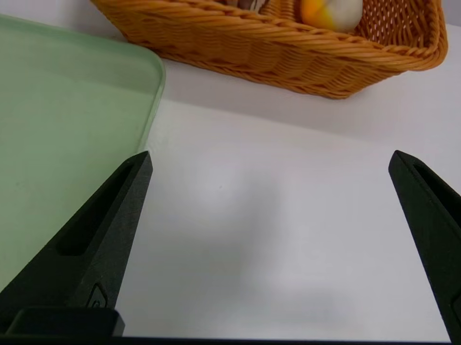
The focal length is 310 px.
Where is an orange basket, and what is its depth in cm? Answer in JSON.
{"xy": [262, 48], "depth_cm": 24.2}
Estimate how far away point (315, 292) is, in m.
0.225
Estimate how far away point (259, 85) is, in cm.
30.1
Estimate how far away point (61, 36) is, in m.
0.277
